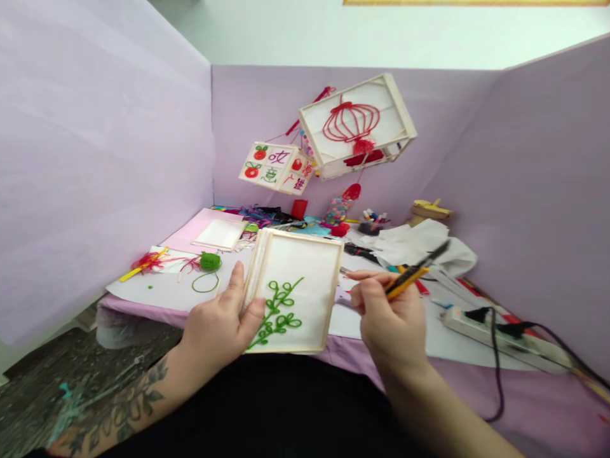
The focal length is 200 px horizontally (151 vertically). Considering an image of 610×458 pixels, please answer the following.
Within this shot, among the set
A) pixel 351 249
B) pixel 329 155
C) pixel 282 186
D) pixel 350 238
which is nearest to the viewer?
pixel 329 155

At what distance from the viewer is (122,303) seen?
297 millimetres

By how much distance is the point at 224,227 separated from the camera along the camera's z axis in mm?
615

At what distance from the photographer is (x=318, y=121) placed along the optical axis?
0.51 m

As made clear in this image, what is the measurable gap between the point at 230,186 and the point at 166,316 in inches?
26.85

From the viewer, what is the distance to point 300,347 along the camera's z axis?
267mm

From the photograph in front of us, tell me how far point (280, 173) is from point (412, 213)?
431mm

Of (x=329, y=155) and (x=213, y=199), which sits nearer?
(x=329, y=155)

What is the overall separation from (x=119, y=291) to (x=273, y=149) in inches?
23.05

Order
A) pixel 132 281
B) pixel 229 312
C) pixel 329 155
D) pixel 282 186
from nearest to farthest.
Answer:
pixel 229 312 < pixel 132 281 < pixel 329 155 < pixel 282 186

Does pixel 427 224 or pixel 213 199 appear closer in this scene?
pixel 427 224

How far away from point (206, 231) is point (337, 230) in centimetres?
44.2

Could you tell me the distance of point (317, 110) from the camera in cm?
50.4

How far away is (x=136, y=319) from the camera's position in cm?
35.7

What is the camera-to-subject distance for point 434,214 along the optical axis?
66.8 cm

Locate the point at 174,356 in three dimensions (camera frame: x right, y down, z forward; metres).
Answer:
(-0.134, 0.179, 0.182)

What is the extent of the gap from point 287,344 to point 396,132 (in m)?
0.56

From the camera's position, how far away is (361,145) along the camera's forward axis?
1.611ft

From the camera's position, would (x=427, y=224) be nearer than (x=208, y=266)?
No

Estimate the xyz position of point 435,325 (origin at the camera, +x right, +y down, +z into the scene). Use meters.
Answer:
(0.229, 0.236, 0.445)

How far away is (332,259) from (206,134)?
0.68m

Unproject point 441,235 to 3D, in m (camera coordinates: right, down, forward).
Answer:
(0.342, 0.024, 0.637)

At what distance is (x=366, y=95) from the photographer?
497 mm
